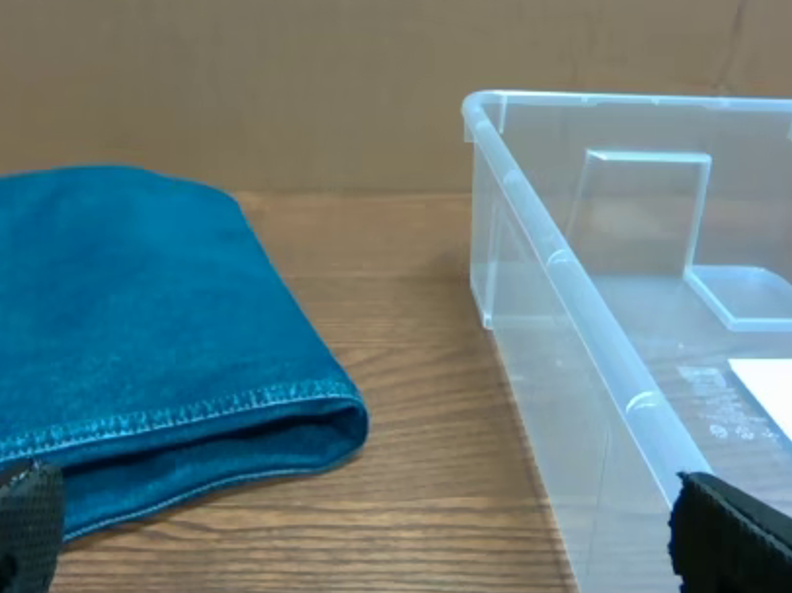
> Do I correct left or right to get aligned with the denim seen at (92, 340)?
left
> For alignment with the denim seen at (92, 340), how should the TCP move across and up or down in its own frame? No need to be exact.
5 inches to the left, then 4 inches down
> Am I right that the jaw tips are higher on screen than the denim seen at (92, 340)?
no
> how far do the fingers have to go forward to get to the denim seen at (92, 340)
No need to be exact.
8 inches
